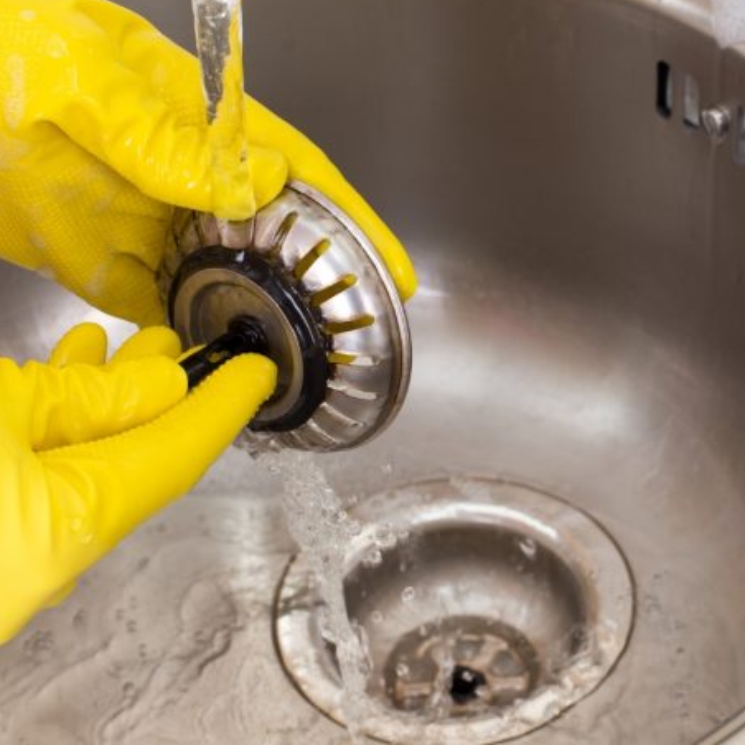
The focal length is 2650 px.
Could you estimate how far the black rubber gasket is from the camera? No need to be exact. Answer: roughly 76 cm
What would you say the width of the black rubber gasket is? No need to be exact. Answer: roughly 6 cm
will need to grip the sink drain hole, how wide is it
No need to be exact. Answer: roughly 12 cm
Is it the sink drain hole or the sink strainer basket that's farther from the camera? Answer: the sink drain hole
